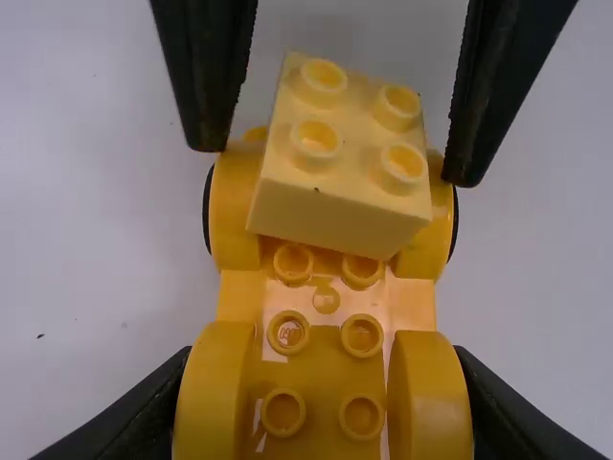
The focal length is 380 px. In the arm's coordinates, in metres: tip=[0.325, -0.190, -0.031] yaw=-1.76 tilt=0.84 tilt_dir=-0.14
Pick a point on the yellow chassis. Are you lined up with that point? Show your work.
Yellow chassis: pixel (326, 299)
Where the gripper would land, going straight down: (318, 370)
Offset right in the picture ≈ 0.003 m
Offset up in the picture ≈ 0.015 m
Picture right, in the arm's axes = (cos(yaw), sin(yaw)) = (cos(-1.76), sin(-1.76)) = (-0.188, -0.982)
Picture up, in the arm's axes = (-sin(yaw), cos(yaw)) = (0.982, -0.188)
Move = offset right * picture right + offset up * picture up = 0.003 * (-0.188, -0.982) + 0.015 * (0.982, -0.188) = (0.014, -0.006) m
Goal = tip + move = (0.325, -0.190) + (0.014, -0.006) = (0.339, -0.196) m
Distance to move = sqrt(0.014^2 + (-0.006)^2) = 0.015 m
Lined up (within 0.02 m)? 0.015 < 0.02, so yes
